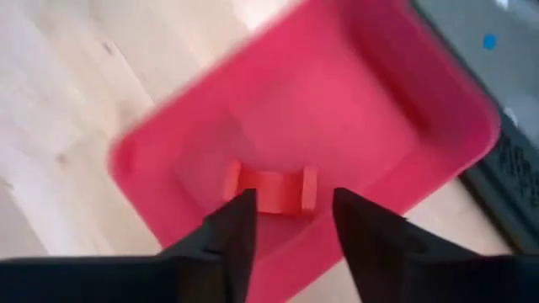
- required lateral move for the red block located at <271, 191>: left
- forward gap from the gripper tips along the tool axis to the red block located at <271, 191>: 7.7 cm
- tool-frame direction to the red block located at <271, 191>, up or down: down
